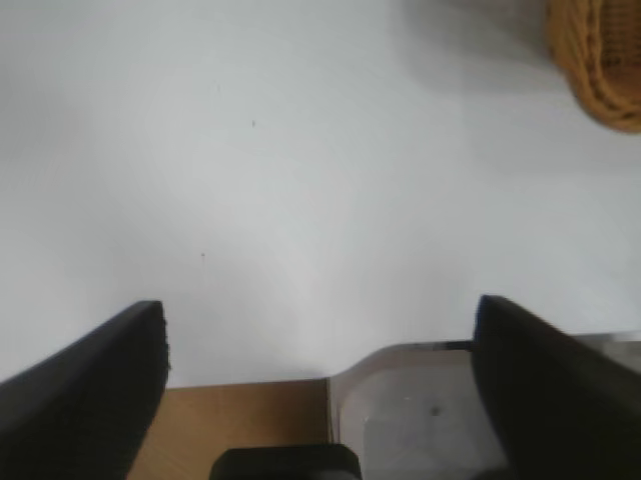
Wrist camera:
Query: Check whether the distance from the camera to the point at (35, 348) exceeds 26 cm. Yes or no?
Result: yes
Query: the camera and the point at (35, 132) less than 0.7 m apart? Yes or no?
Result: yes
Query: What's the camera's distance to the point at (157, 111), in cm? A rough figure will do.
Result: approximately 32 cm
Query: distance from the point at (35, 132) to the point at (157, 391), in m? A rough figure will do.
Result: approximately 0.26 m
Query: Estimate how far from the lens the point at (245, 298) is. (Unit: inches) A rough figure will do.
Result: approximately 14 in
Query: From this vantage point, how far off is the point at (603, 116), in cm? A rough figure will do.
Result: approximately 25 cm
